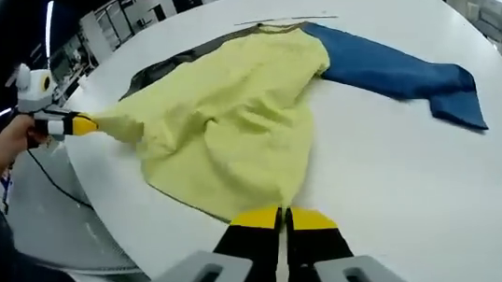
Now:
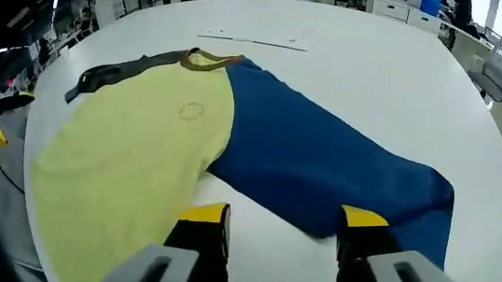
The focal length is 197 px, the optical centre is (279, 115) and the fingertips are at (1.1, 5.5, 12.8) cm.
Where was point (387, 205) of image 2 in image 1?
[436, 81]
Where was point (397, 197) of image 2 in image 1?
[439, 78]
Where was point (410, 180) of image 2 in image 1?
[443, 70]
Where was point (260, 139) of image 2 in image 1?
[350, 58]
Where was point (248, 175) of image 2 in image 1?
[350, 75]
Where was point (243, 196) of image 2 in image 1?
[348, 86]
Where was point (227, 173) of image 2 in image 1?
[334, 76]
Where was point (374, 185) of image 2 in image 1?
[424, 73]
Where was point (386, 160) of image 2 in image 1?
[425, 63]
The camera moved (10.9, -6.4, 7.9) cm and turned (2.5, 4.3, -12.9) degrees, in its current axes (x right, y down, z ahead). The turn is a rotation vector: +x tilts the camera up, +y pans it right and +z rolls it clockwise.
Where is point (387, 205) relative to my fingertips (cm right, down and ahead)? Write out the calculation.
In image 1: (436, 81)
Lens distortion: too large to triangulate
Estimated depth ≈ 13.4 cm
Right of the camera ≈ 9.1 cm
Down from the camera ≈ 7.6 cm
Offset = (right, down, depth) − fingertips = (9.1, 7.6, 13.4) − (1.1, 5.5, 12.8) = (8.0, 2.1, 0.6) cm
If I closed now, would that point be between the fingertips? no
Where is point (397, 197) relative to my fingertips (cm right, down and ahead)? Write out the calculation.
In image 1: (439, 78)
Lens distortion: too large to triangulate
Estimated depth ≈ 13.8 cm
Right of the camera ≈ 10.3 cm
Down from the camera ≈ 7.1 cm
Offset = (right, down, depth) − fingertips = (10.3, 7.1, 13.8) − (1.1, 5.5, 12.8) = (9.2, 1.6, 1.0) cm
If I closed now, would that point be between the fingertips? no
